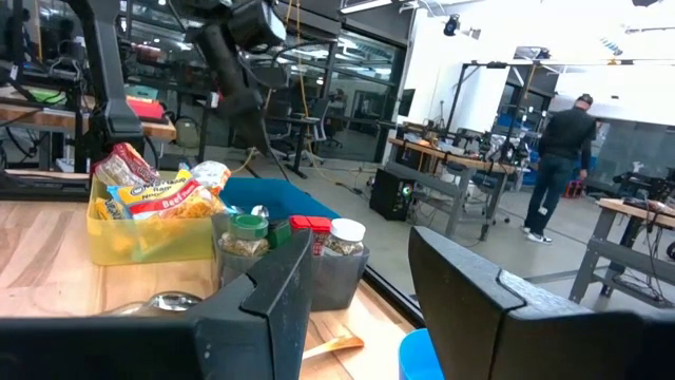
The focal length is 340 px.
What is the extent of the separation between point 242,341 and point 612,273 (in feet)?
11.233

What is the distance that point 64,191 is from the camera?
608 millimetres

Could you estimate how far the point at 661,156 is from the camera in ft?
15.264

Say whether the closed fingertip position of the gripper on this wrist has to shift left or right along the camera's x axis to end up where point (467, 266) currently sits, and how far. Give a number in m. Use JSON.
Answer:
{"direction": "right", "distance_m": 0.019}

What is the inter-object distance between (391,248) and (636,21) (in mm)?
4243

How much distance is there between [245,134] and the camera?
539mm

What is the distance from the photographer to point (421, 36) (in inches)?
202.61

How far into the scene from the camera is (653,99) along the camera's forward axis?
14.785 ft

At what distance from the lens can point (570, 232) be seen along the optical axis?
4368mm

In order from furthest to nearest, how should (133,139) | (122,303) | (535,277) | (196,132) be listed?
(196,132), (535,277), (133,139), (122,303)

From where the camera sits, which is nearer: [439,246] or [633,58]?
[439,246]

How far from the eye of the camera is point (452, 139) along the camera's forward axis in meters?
3.589

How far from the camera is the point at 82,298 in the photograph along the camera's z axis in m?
0.376

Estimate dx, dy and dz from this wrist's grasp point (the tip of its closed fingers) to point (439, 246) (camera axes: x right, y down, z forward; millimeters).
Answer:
(16, -3, -21)

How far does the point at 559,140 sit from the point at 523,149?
0.386 meters

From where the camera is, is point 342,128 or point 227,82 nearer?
point 227,82

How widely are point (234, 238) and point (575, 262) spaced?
403.0 cm

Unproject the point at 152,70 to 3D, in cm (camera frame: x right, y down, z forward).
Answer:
(-205.5, -130.5, 379.3)

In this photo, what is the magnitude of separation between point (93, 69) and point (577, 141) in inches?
158.17

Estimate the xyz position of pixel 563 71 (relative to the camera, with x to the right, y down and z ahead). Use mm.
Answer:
(3507, -1781, 5208)

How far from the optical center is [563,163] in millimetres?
3470

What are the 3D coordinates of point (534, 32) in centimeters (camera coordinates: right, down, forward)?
(274.4, -214.2, 468.5)

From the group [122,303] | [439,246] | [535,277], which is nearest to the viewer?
[439,246]

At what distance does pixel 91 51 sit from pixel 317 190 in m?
3.721

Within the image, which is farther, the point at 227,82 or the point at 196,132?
the point at 196,132

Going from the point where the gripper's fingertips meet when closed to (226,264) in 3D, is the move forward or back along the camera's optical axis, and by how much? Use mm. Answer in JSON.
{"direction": "forward", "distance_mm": 269}

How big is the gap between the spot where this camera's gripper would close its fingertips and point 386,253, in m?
2.818
